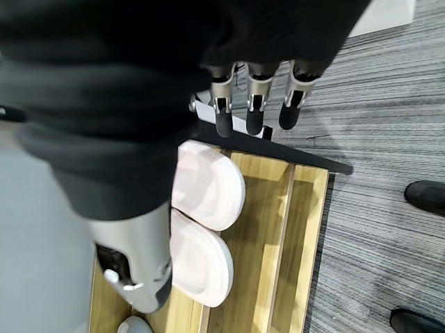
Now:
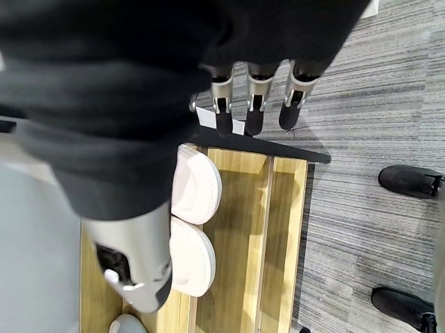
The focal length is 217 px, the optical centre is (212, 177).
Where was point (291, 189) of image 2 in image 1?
[309, 199]
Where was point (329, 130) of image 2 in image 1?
[352, 139]
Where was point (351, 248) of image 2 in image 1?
[370, 265]
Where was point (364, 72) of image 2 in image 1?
[394, 82]
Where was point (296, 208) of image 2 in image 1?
[313, 219]
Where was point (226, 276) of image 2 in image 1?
[237, 285]
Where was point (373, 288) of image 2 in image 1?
[392, 310]
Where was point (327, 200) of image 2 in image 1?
[346, 213]
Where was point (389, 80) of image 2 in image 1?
[420, 91]
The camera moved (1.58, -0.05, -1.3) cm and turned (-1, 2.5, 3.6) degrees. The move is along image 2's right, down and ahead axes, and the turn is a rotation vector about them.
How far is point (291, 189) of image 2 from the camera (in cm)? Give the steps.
Same point in image 1: (309, 199)
Lens distortion: small
Without the rotation = (309, 199) rotated by (1, -2.5, -3.6) degrees = (299, 189)
Shift in x = 299 − 291 = 8 px, too small to triangulate
Depth ≈ 57.1 cm
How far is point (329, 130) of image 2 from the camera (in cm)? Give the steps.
Same point in image 1: (352, 139)
Lens distortion: small
Without the rotation = (352, 139) rotated by (1, -2.5, -3.6) degrees = (337, 128)
Shift in x = 337 − 329 = 8 px, too small to triangulate
Depth ≈ 60.2 cm
